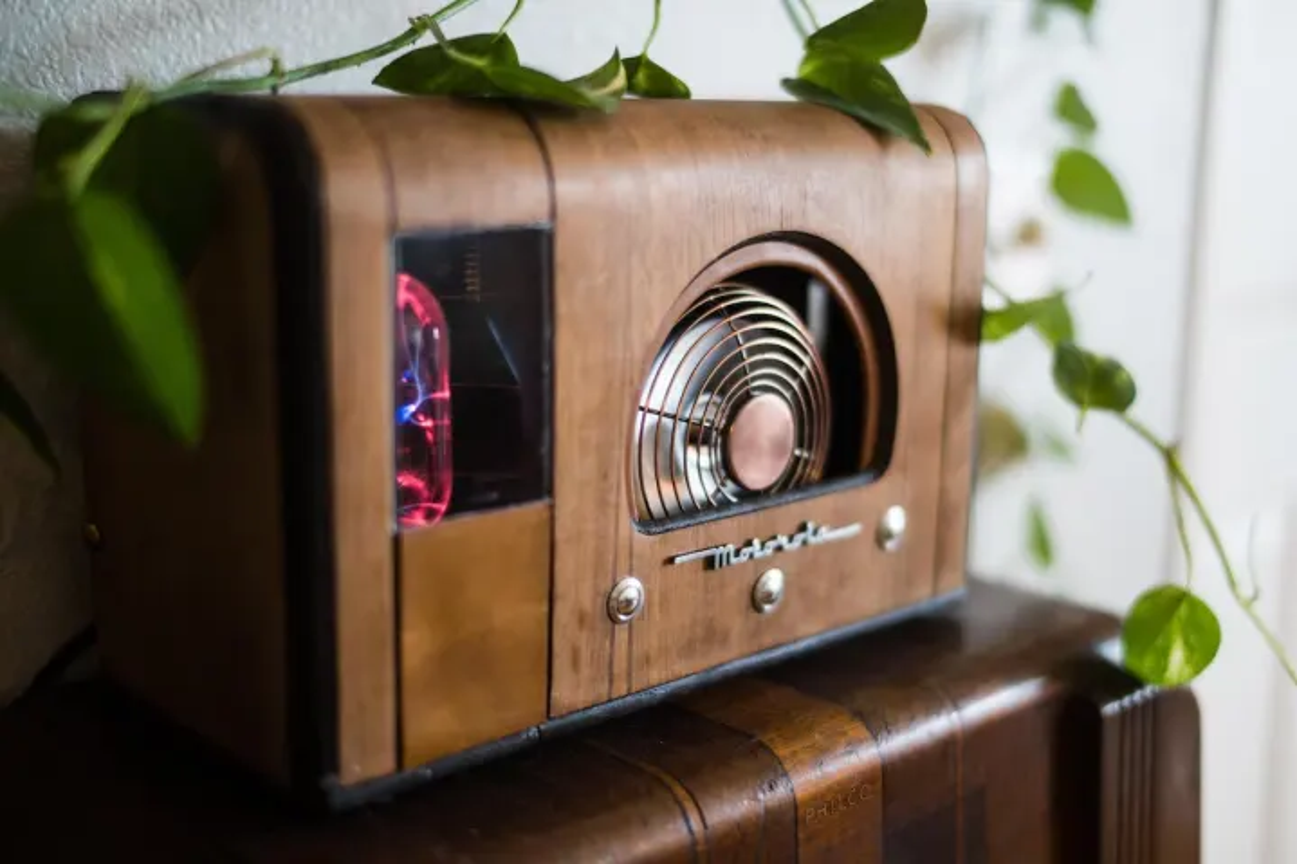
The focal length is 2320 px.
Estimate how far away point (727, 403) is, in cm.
94.3
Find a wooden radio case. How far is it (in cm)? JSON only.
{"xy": [540, 422], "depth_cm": 85.3}
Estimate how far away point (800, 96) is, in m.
0.978
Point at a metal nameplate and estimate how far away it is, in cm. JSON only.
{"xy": [767, 545], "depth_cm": 94.8}
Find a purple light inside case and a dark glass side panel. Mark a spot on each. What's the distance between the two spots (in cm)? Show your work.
Purple light inside case: at (423, 406), depth ≈ 83.8 cm
Dark glass side panel: at (475, 368), depth ≈ 84.8 cm
Gap across the image ≈ 2.3 cm
Depth gap = 84.8 - 83.8 = 1.0 cm
Straight-line distance = √(gap across the image² + depth gap²) = √(2.3² + 1.0²) = 2.5 cm
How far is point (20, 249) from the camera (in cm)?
72.6
